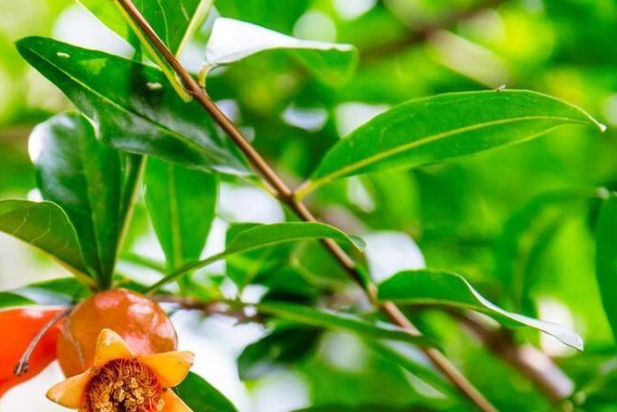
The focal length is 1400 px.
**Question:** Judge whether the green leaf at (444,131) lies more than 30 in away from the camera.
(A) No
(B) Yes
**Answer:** A

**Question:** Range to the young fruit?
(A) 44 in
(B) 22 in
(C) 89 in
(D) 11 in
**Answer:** D

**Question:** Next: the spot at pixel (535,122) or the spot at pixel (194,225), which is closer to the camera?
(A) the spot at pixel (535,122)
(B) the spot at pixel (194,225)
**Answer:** A

